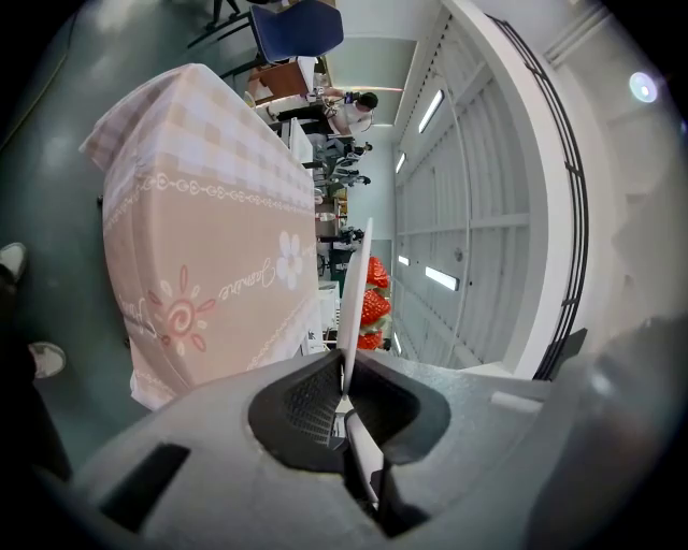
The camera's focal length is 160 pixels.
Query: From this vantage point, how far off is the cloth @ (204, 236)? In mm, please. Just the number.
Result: 181
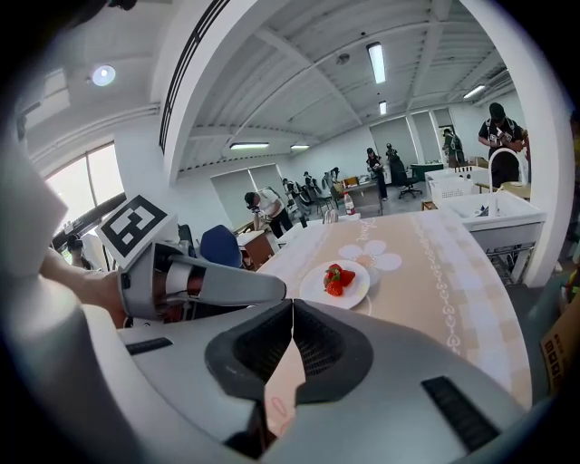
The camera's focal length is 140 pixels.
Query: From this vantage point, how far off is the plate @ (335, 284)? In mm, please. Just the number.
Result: 249
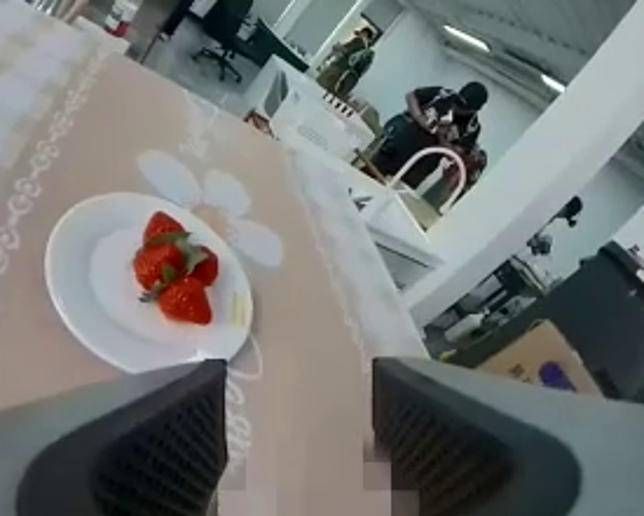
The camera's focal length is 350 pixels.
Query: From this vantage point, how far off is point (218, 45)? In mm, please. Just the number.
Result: 3729
